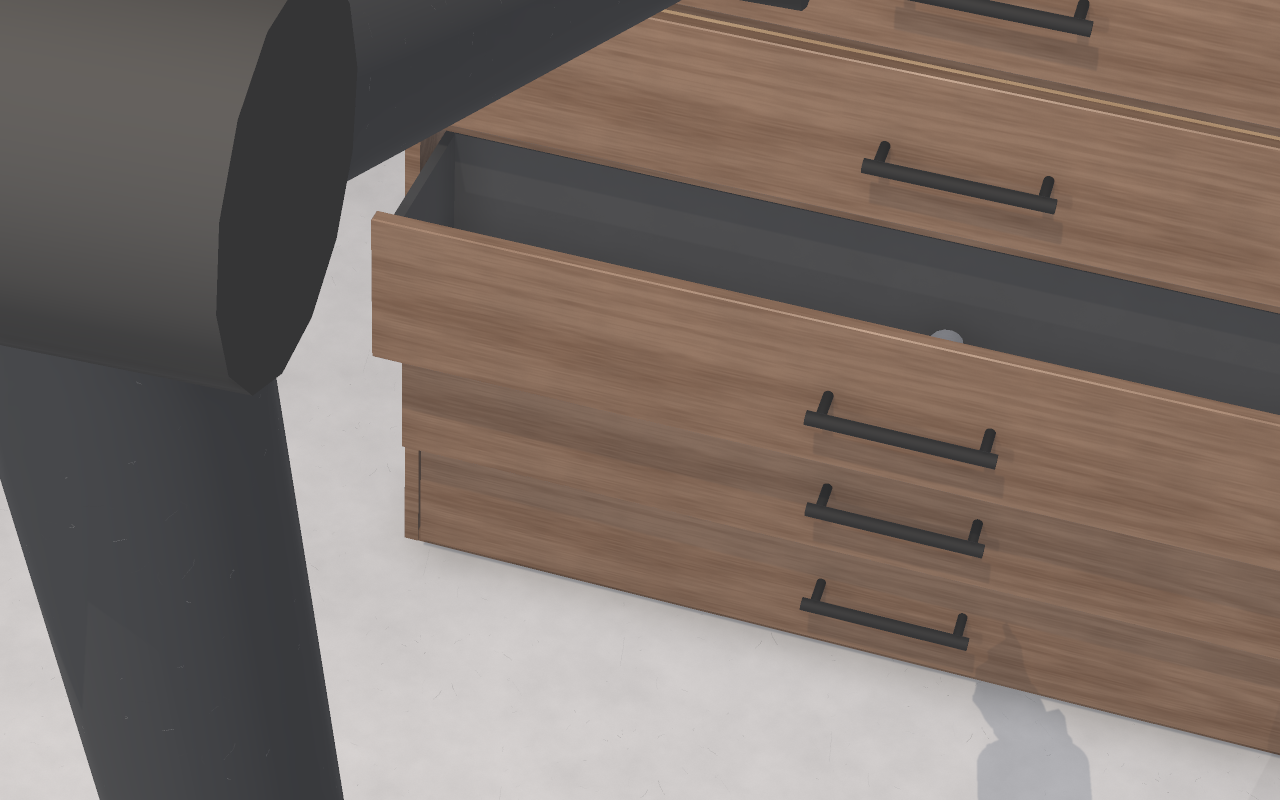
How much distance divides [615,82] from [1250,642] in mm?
651

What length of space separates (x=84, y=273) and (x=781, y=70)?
1.56m

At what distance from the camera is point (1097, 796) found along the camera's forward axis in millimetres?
2118

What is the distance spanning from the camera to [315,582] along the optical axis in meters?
2.25

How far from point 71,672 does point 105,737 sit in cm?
1.8

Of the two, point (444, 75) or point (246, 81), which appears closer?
point (246, 81)

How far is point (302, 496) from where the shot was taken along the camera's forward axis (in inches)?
91.74

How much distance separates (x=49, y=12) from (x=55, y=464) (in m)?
0.08

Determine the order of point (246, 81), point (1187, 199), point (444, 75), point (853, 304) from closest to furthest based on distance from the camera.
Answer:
point (246, 81) → point (444, 75) → point (1187, 199) → point (853, 304)

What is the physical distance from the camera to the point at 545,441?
6.883 feet

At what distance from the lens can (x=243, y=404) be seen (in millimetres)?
387

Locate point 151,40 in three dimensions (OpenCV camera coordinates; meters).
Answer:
(-0.062, -0.045, 0.330)

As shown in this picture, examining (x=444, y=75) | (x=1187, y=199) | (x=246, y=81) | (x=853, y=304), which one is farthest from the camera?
(x=853, y=304)

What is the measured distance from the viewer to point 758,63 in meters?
1.87

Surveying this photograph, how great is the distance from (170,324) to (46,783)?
5.911ft

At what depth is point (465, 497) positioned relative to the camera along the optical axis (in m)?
2.23

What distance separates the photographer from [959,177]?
1885 mm

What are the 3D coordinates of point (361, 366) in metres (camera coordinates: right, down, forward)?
(-0.263, -0.032, 2.470)

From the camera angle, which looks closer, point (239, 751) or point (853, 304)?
point (239, 751)

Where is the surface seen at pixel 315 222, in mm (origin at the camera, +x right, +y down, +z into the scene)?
(-46, -25, 369)

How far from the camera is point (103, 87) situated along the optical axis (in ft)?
1.07
